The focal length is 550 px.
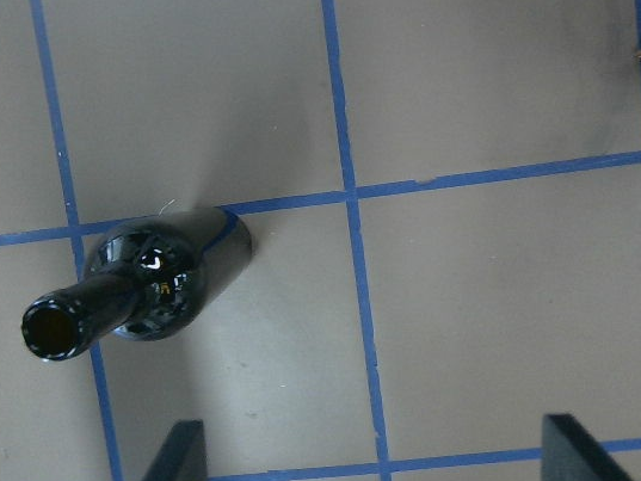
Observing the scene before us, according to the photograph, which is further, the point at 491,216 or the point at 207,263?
the point at 491,216

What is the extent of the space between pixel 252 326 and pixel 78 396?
0.571 ft

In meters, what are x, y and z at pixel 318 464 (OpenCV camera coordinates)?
(-0.002, 0.198, 0.492)

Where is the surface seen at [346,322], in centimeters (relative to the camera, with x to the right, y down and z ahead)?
(2.3, 7.0, 47.4)

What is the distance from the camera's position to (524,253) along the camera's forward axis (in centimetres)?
45.2

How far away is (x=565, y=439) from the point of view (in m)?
0.131

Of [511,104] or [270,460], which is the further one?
[270,460]

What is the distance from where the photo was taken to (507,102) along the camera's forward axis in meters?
0.437

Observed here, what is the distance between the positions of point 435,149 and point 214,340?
250mm

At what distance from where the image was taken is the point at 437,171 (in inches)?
17.70

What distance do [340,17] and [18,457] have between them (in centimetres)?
48.8

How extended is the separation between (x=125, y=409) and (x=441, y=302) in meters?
0.296

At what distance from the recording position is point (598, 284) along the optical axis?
450mm

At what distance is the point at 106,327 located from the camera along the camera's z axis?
251mm

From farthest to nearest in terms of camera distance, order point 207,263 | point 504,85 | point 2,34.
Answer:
point 2,34 > point 504,85 > point 207,263

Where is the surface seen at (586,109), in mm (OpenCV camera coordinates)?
(213, -105, 432)

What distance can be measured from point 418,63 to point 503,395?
0.286 metres

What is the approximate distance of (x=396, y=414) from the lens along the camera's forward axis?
480mm

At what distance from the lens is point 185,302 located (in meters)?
0.315

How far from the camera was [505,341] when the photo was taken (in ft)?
1.519

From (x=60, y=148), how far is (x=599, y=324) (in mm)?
479

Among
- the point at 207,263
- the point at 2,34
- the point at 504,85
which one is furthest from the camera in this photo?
the point at 2,34

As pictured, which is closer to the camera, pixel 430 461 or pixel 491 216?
pixel 491 216
